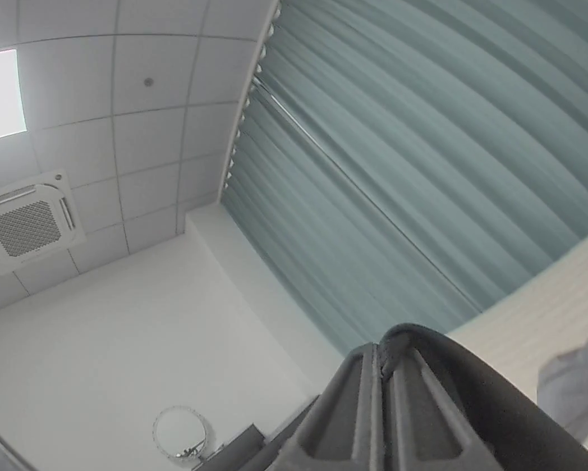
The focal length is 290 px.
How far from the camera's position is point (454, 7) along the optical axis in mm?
1056

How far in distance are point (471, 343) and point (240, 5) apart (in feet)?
8.499

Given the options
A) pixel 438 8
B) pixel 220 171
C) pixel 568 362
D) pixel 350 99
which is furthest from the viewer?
pixel 220 171

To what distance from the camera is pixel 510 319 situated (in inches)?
37.49

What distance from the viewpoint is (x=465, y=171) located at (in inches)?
53.86

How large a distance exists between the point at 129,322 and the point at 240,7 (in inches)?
119.45

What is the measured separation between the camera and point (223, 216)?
354.2 centimetres

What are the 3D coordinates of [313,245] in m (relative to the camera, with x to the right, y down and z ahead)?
(0.172, 0.086, 2.585)

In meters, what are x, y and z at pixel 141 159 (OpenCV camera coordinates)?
(-1.356, -0.613, 2.452)

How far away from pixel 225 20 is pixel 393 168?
5.423 feet

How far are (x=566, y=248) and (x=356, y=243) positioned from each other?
4.736 feet

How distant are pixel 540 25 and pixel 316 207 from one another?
77.84 inches

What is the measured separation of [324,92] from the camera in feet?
6.257

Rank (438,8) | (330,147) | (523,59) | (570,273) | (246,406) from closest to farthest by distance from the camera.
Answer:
(570,273) < (523,59) < (438,8) < (330,147) < (246,406)

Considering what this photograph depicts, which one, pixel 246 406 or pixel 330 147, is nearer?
pixel 330 147

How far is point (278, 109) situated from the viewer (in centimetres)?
232.1

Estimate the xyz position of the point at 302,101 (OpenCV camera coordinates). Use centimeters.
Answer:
(2.9, -101.3, 209.8)

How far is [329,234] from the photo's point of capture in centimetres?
238.6

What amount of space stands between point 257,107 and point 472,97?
189.2cm

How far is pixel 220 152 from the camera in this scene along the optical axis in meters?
3.021

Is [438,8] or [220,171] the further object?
[220,171]

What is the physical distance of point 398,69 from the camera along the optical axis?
4.718 feet

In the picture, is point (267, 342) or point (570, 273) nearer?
point (570, 273)
